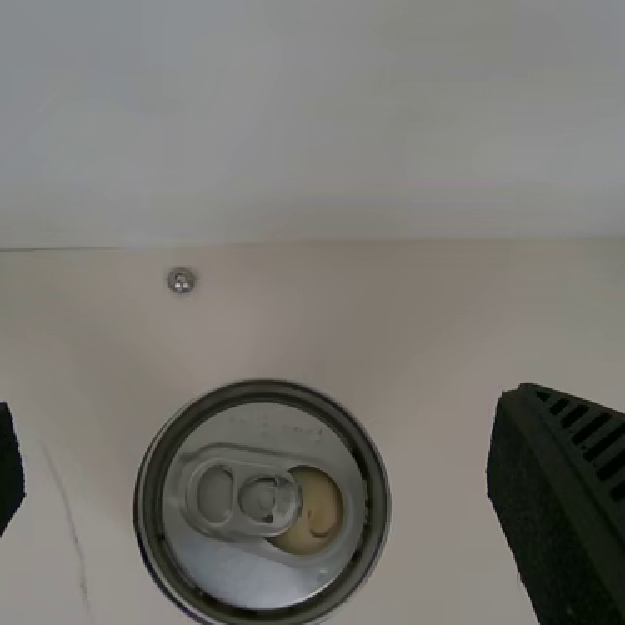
The silver-lidded round can measures 55 millimeters across.
The silver-lidded round can sits 139 millimeters from the camera.
